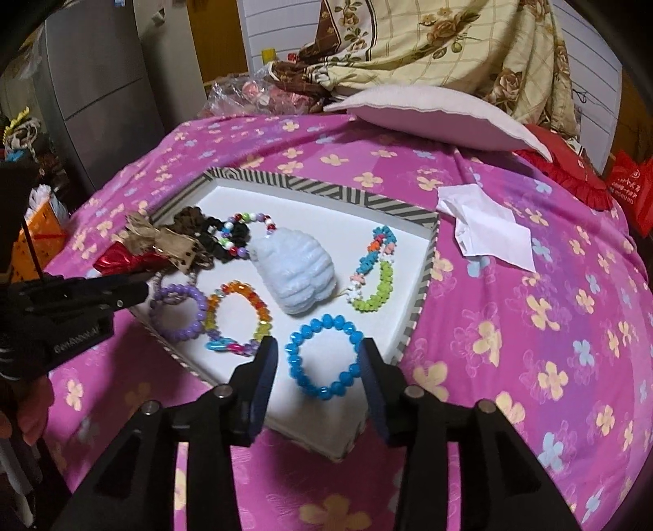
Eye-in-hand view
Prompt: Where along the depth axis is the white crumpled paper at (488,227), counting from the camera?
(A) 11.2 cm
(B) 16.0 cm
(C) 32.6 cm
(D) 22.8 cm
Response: (D)

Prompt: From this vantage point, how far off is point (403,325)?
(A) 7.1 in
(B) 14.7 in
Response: (A)

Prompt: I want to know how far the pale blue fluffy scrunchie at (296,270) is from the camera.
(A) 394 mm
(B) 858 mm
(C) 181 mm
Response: (C)

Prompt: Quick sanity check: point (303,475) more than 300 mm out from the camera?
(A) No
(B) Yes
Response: (A)

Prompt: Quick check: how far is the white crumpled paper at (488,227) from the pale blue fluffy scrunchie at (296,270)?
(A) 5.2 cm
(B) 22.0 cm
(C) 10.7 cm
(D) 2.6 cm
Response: (B)

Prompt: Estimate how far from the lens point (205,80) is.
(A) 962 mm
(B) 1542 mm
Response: (A)

